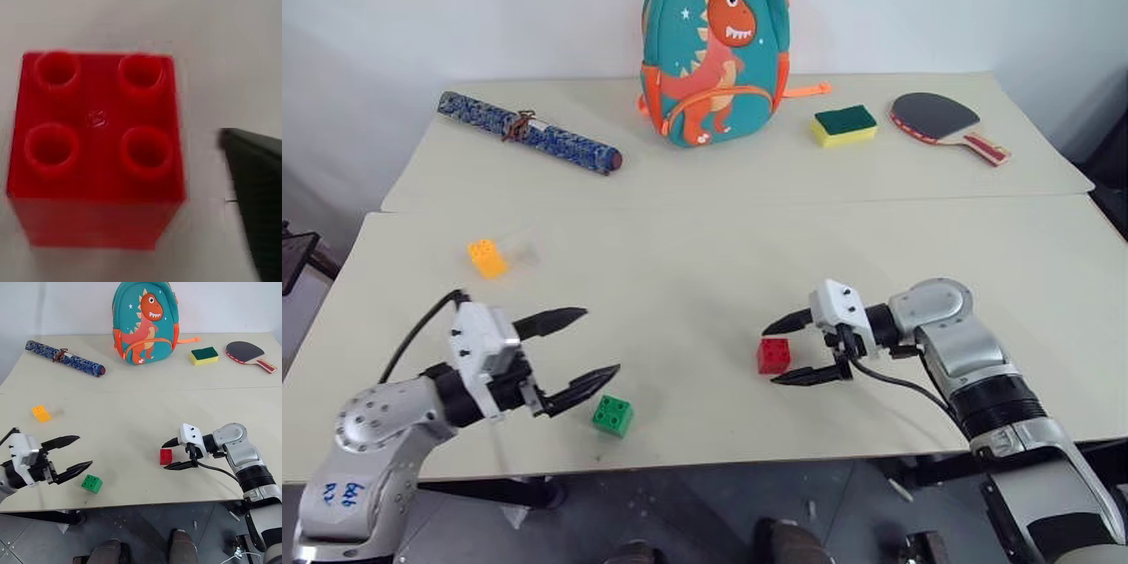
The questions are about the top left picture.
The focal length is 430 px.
Looking at the picture, what's the actual width of the red cube at pixel <96, 146>? No need to be exact.
4 cm
What depth would a depth sensor at the camera report for the red cube at pixel <96, 146>? No need to be exact.
9 cm
